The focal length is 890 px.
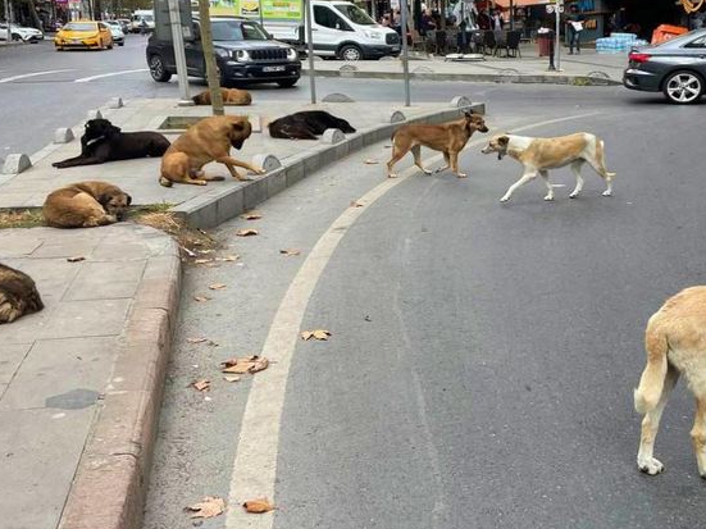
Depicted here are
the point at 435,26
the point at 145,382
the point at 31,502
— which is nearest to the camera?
the point at 31,502

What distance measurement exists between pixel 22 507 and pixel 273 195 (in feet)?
21.2

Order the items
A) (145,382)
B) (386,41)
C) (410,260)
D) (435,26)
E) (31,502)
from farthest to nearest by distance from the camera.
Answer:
(435,26), (386,41), (410,260), (145,382), (31,502)

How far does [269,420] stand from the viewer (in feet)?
13.3

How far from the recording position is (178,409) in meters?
4.21

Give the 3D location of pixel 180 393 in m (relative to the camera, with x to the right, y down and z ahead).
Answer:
(-0.85, 0.64, 4.38)

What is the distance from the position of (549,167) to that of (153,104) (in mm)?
10325

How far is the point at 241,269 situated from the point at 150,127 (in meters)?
7.34

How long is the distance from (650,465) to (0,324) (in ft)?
11.3

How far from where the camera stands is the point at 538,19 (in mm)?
44216

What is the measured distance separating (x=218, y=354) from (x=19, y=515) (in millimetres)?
1947

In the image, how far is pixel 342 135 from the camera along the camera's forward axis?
39.3 ft

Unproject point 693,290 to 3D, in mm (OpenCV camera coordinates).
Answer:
(1286, 96, 3319)

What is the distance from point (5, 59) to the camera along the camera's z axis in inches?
1459

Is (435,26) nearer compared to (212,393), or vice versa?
(212,393)

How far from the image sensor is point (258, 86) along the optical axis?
22.1m

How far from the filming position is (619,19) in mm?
36718

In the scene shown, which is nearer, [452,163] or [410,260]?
[410,260]

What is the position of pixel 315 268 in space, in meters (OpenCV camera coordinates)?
(-0.27, 0.03, 6.44)

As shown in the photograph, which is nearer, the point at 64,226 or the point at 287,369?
the point at 287,369

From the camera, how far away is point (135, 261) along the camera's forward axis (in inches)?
240

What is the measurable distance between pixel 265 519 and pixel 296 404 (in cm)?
99

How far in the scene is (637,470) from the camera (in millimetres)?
3496
